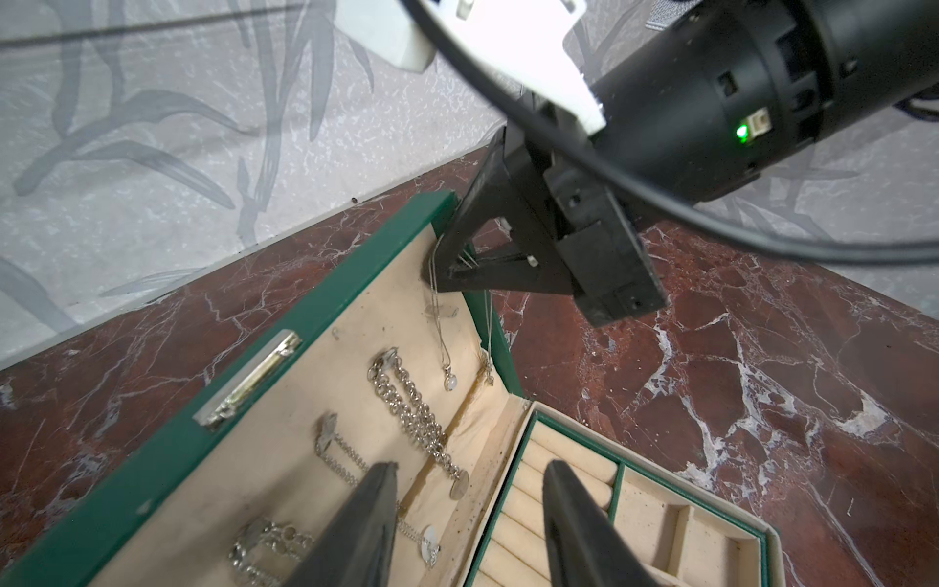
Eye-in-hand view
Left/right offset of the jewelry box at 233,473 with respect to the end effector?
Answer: 7.9 cm left
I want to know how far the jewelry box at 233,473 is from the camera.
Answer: 11.0 cm
